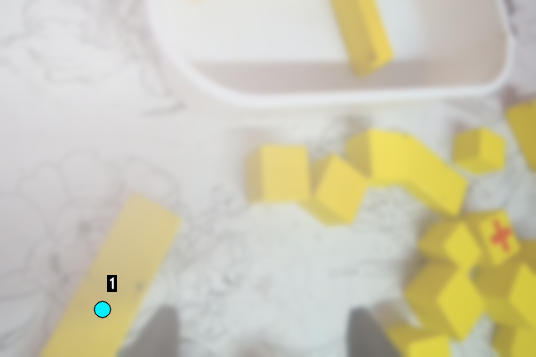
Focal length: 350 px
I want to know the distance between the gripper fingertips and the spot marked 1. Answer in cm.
10.7
